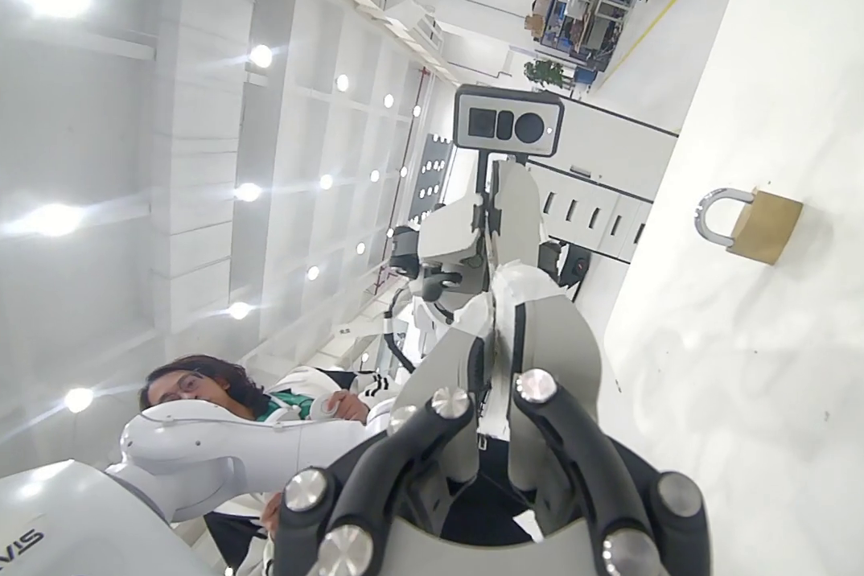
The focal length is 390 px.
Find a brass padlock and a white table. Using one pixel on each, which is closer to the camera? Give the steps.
Brass padlock: pixel (763, 225), depth ≈ 25.7 cm
White table: pixel (842, 412), depth ≈ 18.5 cm
Compare the depths: 18.5 < 25.7
Closer: white table
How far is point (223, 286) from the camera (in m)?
3.968
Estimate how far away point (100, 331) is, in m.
2.950
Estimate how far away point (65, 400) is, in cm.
277.7
